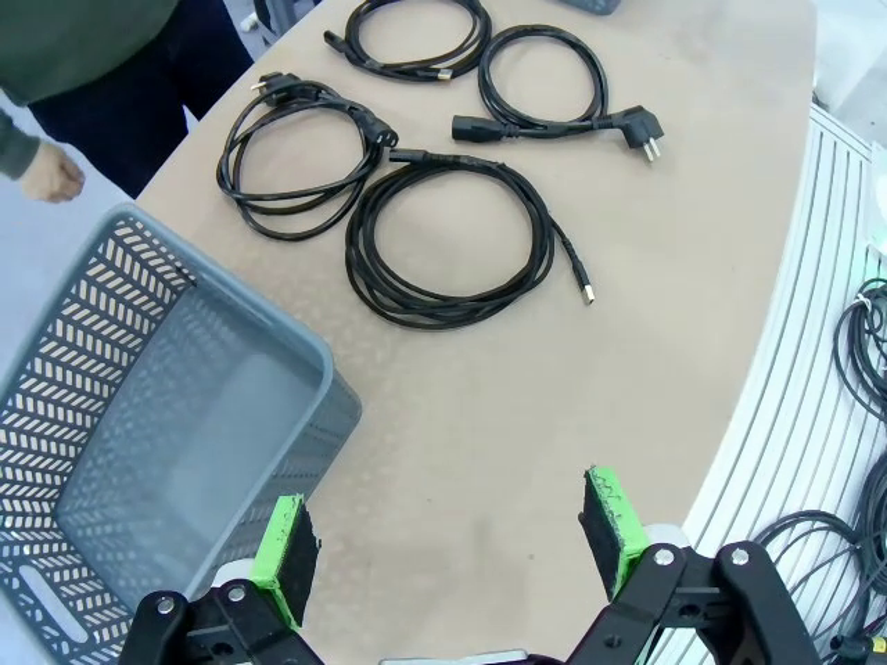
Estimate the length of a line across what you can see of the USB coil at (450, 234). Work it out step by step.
Actual size ≈ 17.2 cm
Opposite edges: (345, 254), (551, 216)
Size in the image = √((551 - 345)² + (254 - 216)²) = 209 px
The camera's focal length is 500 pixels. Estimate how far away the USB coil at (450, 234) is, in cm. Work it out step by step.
Depth = focal length · actual size / size in the image = 500 · 17.2 / 209 = 41.1 cm
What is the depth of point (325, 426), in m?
0.293
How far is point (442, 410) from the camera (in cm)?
37.6
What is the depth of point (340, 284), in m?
0.408
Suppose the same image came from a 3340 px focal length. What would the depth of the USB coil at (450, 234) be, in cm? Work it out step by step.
Depth = focal length · actual size / size in the image = 3340 · 17.2 / 209 = 274.9 cm
